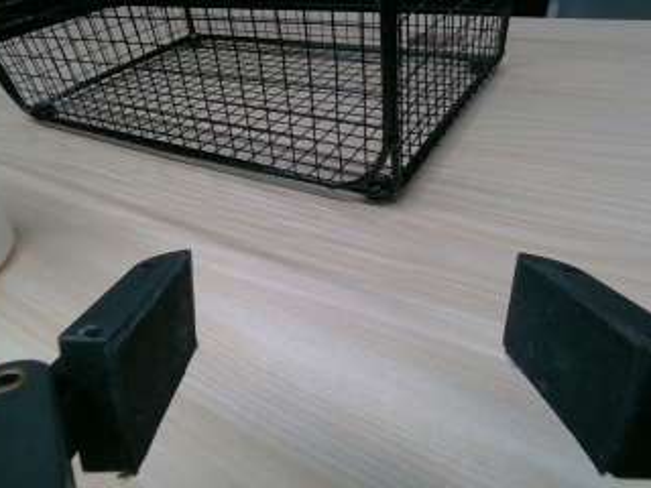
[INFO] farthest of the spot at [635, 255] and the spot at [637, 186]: The spot at [637, 186].
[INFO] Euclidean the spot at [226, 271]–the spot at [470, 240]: 4 inches.
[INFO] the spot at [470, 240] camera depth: 8 inches.
